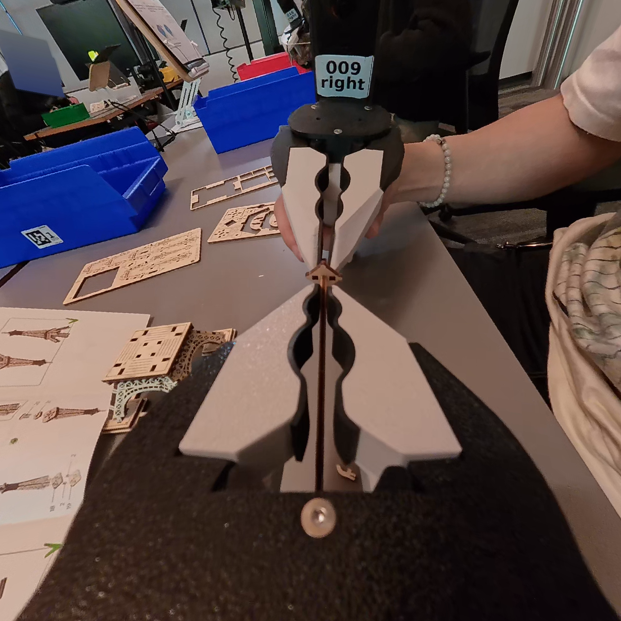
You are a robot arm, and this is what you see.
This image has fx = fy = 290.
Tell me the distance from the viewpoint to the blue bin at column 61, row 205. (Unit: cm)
The blue bin at column 61, row 205 sits about 41.5 cm away.
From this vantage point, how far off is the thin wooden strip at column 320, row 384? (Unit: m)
I'd say 0.153 m.
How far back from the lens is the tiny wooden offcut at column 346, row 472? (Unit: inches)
I'd estimate 6.0 in.
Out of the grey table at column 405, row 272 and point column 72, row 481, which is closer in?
point column 72, row 481
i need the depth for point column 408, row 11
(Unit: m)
I'd say 0.762 m.
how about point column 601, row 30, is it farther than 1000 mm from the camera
Yes.
